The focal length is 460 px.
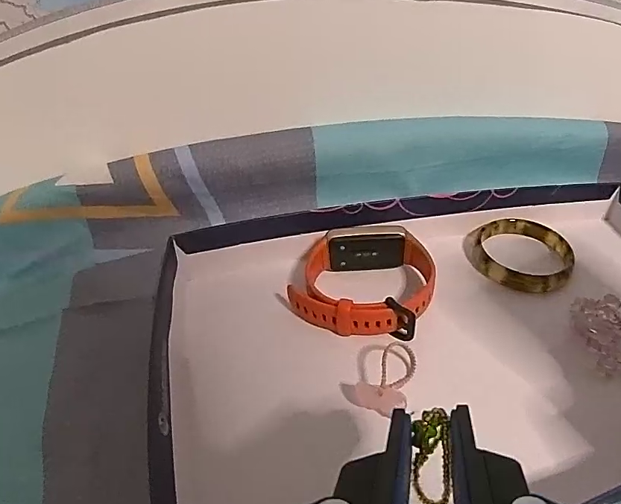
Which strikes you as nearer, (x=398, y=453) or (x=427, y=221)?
(x=398, y=453)

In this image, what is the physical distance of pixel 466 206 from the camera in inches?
10.43

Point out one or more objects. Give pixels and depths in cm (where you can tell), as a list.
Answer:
- pink loop charm [391, 372]: 19.6 cm
- clear bead bracelet [610, 335]
- orange watch [364, 286]: 24.3 cm
- amber bangle [521, 268]
- shallow dark-rimmed tray [165, 346]: 19.5 cm
- green bead chain [429, 458]

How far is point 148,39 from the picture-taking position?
267 millimetres

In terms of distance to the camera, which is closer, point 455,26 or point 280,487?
point 280,487

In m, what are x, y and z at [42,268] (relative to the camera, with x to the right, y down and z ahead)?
(-0.202, 0.005, 0.300)

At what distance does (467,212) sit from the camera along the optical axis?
267 millimetres

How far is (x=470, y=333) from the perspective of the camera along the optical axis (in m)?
0.211

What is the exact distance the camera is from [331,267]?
0.252 metres

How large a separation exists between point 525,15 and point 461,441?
322mm

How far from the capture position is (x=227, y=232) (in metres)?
0.251

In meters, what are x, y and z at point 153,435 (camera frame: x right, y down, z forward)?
(-0.060, 0.063, 0.151)

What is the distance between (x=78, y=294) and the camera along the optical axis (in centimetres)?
25.6

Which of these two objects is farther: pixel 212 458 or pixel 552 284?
pixel 552 284

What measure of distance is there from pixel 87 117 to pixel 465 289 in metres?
0.274

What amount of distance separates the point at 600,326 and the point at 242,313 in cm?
18.0

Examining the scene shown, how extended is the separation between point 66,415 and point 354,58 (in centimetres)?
27.5

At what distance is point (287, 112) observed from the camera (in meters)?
0.312
